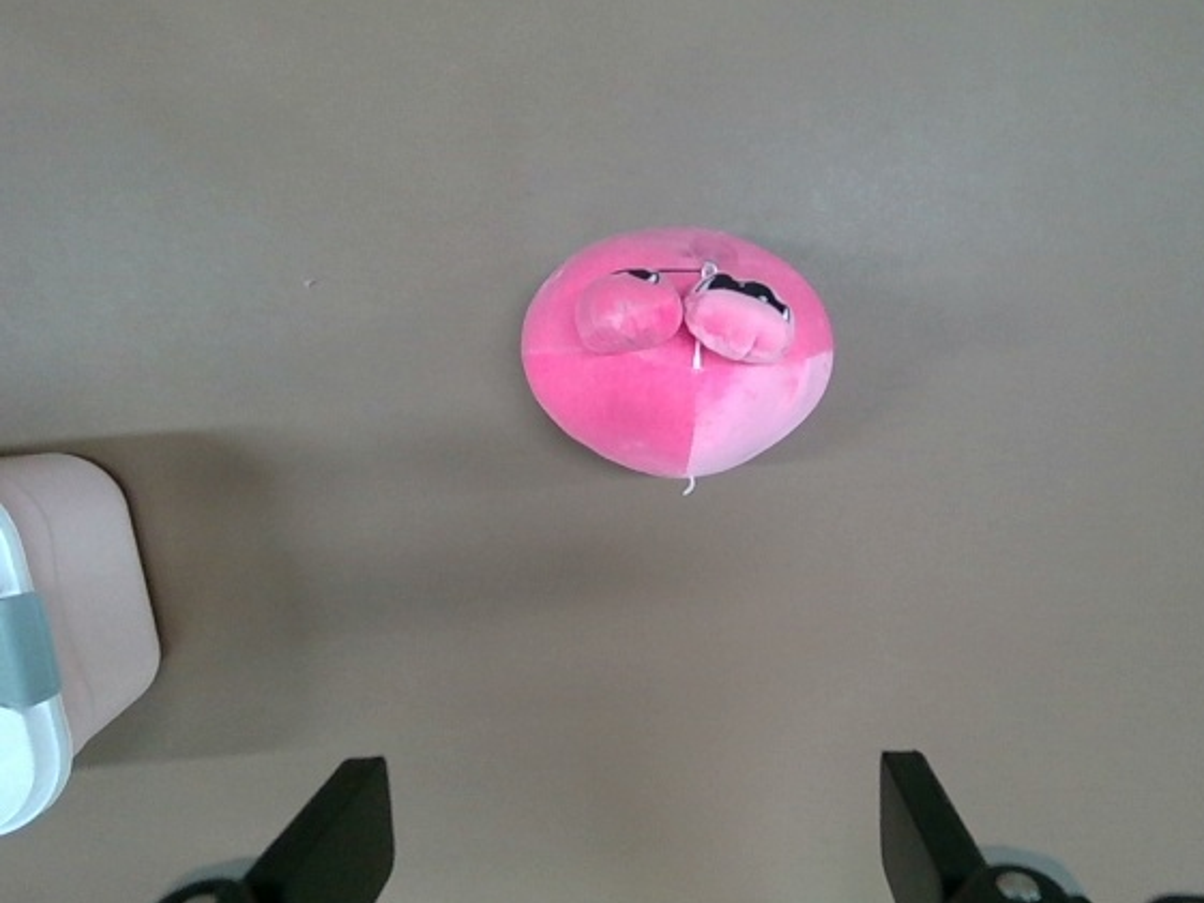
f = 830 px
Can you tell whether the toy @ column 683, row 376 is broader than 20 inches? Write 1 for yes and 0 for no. 0
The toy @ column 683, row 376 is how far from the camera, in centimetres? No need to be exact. That's 44 centimetres.
